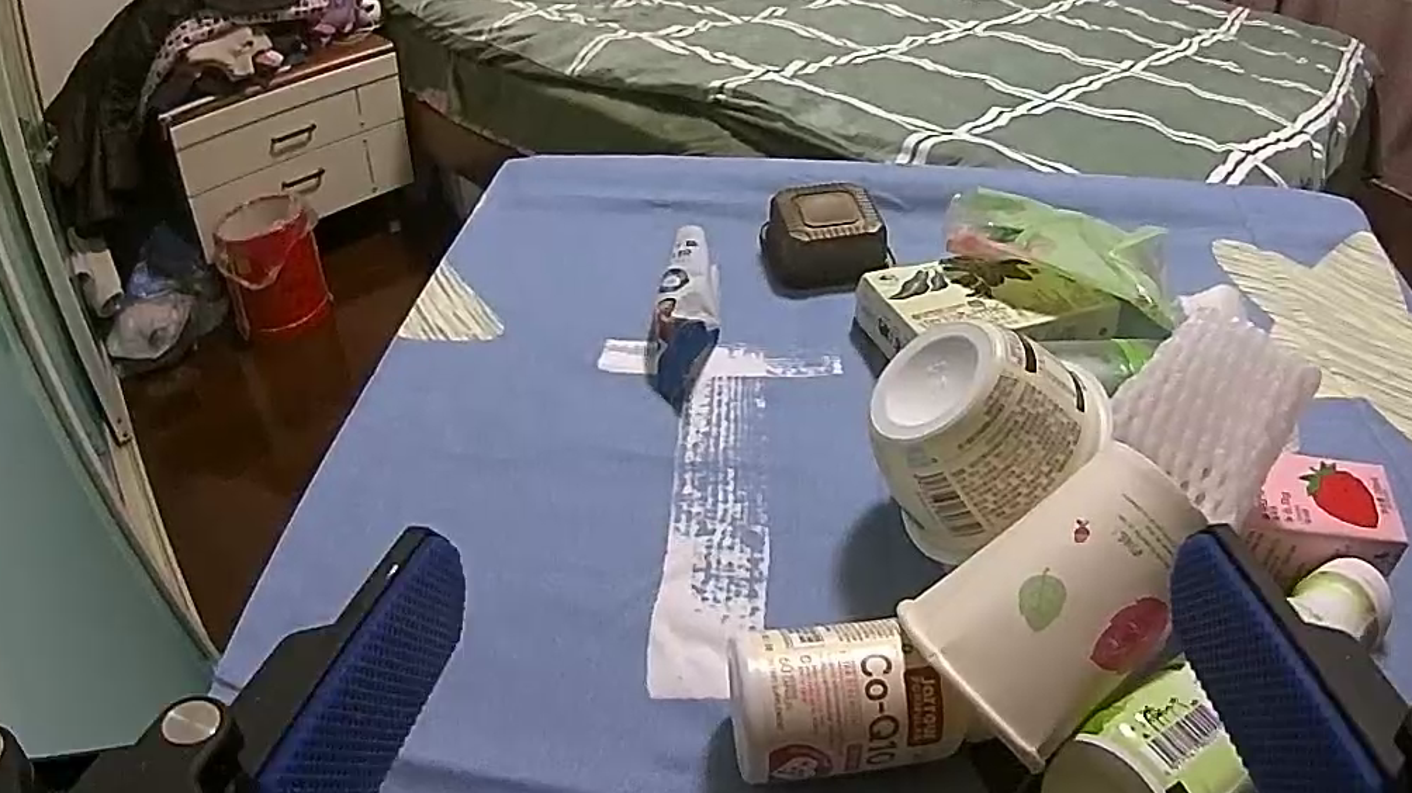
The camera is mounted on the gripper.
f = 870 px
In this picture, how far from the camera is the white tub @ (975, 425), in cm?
Approximately 28.2 cm.
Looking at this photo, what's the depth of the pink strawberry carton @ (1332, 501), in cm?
Approximately 29.0 cm.
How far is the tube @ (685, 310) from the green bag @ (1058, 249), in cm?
Approximately 19.3 cm.
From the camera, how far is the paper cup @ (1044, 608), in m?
Approximately 0.219 m.
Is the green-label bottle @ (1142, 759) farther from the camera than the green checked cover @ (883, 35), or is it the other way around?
The green checked cover.
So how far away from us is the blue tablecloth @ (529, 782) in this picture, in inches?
Approximately 9.2 in.
